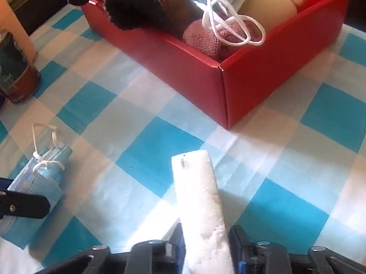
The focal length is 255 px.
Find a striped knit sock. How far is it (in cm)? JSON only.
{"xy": [149, 3], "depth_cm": 14.2}
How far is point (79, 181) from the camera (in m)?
0.196
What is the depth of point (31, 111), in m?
0.244
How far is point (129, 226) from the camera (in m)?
0.176
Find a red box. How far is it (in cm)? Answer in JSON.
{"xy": [239, 85], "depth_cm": 16.1}
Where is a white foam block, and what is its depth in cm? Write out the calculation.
Location: (201, 213)
Opposite edges: (183, 231), (225, 223)
Apparent size = √((225 − 183)² + (231 − 223)²) = 43 px
True size ≈ 1.8 cm
Depth = focal length × true size / apparent size = 255 × 1.8 / 43 = 10.7 cm
